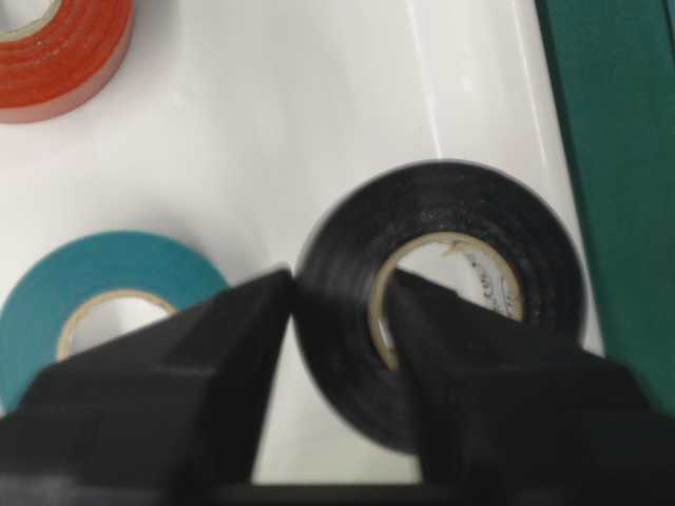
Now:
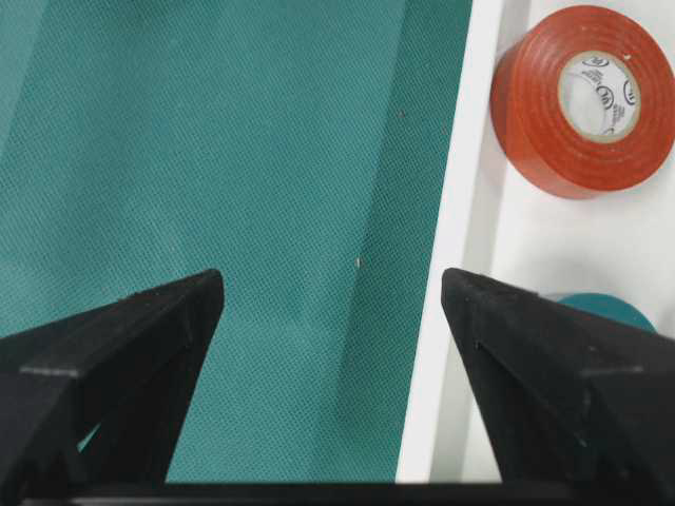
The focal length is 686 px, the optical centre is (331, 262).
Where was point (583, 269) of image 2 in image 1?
[102, 198]
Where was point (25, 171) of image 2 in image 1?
out of view
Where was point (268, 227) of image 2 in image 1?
out of view
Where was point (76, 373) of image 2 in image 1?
on the gripper
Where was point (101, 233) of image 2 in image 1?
out of view
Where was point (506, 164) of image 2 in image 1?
out of view
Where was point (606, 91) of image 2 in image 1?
out of view
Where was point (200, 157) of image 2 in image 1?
out of view
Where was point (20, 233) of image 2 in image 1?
out of view
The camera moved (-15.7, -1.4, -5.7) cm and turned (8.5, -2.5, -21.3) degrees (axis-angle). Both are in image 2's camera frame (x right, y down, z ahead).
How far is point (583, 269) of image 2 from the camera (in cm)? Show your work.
In image 1: (102, 198)
Lens distortion: small
Without the rotation = (102, 198) rotated by (-8.5, 2.5, 21.3) degrees = (156, 226)
Parallax in x = 156 − 583 = -427 px
Pixels from centre = 156 − 331 = -175 px
Depth = (focal length × move right − pixels from centre × move ahead) ÷ parallax = (686 × (-15.7) − (-175) × (-5.7)) ÷ (-427) = (-10770.2 − 997.5) ÷ (-427) = -11767.7 ÷ (-427) = 27.6 cm
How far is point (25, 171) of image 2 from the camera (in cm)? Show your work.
In image 1: out of view, so can't triangulate
Estimated depth ≈ 22.6 cm
